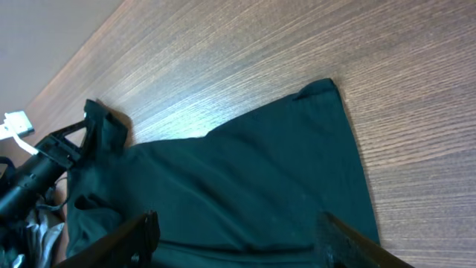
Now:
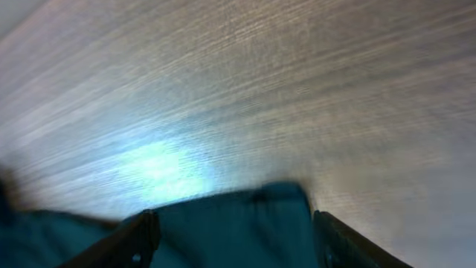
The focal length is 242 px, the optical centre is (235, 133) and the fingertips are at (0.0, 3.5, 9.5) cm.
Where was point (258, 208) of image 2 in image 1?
[304, 101]
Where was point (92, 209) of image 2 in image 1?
[182, 133]
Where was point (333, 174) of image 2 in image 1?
[356, 71]
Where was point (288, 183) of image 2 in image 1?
[324, 80]
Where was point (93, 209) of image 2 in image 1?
[183, 133]
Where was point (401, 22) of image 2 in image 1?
out of view
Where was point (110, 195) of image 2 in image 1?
[195, 120]
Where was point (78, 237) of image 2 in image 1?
[176, 148]
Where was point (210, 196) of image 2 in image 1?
[269, 103]
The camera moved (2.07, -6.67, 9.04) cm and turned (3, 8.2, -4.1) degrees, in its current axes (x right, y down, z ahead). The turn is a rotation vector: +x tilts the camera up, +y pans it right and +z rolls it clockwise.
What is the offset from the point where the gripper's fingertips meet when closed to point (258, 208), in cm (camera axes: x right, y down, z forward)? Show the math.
In image 1: (304, 101)
Lens distortion: small
Without the rotation = (304, 101) rotated by (-3, -8.2, 4.1) degrees = (269, 118)
Disparity in y = 118 - 208 = -90 px
Pixels from centre = 118 - 133 = -15 px
Depth = (focal length * move down - pixels from centre * move ahead) / disparity = (242 * (-6.67) - (-15) * 9.04) / (-90) = (-1614.14 - (-135.6)) / (-90) = -1478.54 / (-90) = 16.4 cm
Right of the camera = (x - centre x) * depth / focal length = (258 - 235) * 16.4 / 242 = 1.6 cm
Down from the camera = (y - centre y) * depth / focal length = (208 - 133) * 16.4 / 242 = 5.1 cm
From the fingertips = (right, down, depth) - fingertips = (1.6, 5.1, 16.4) - (0.0, 3.5, 9.5) = (1.6, 1.6, 6.9) cm
Between the fingers? no
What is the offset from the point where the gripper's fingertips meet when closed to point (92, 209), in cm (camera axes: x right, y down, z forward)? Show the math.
In image 1: (182, 133)
Lens distortion: small
Without the rotation = (182, 133) rotated by (-3, -8.2, 4.1) degrees = (144, 141)
Disparity in y = 141 - 209 = -68 px
Pixels from centre = 141 - 133 = 8 px
Depth = (focal length * move down - pixels from centre * move ahead) / disparity = (242 * (-6.67) - 8 * 9.04) / (-68) = (-1614.14 - 72.32) / (-68) = -1686.46 / (-68) = 24.8 cm
Right of the camera: about -14.9 cm
Down from the camera: about 7.9 cm
From the fingertips = (right, down, depth) - fingertips = (-14.9, 7.9, 24.8) - (0.0, 3.5, 9.5) = (-14.9, 4.4, 15.3) cm
Between the fingers? no
